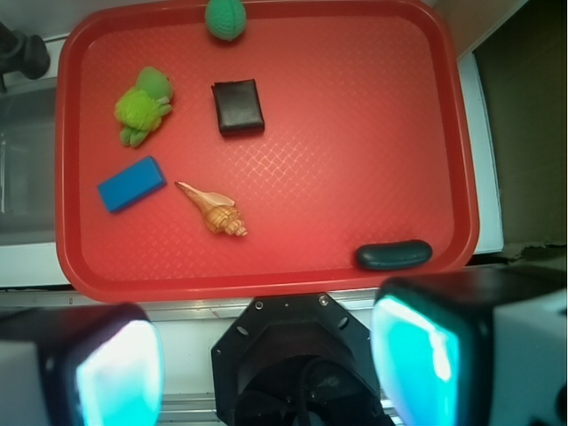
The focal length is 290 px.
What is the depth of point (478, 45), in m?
0.301
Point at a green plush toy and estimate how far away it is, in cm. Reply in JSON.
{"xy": [143, 106], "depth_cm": 25.9}
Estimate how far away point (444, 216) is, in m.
0.292
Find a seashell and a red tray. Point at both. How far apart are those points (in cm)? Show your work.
Seashell: at (214, 210), depth ≈ 25.5 cm
Red tray: at (426, 106), depth ≈ 30.0 cm
Gap across the image ≈ 24.1 cm
Depth gap = 30.0 - 25.5 = 4.5 cm
Total distance = √(gap across the image² + depth gap²) = √(24.1² + 4.5²) = 24.5 cm
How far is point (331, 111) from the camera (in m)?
0.296
